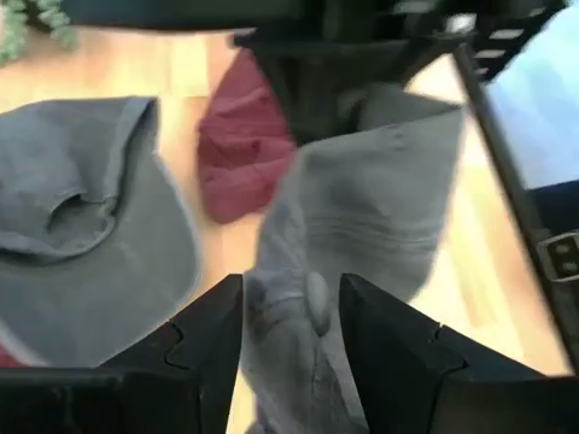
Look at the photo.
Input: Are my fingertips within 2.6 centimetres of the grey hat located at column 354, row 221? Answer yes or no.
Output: No
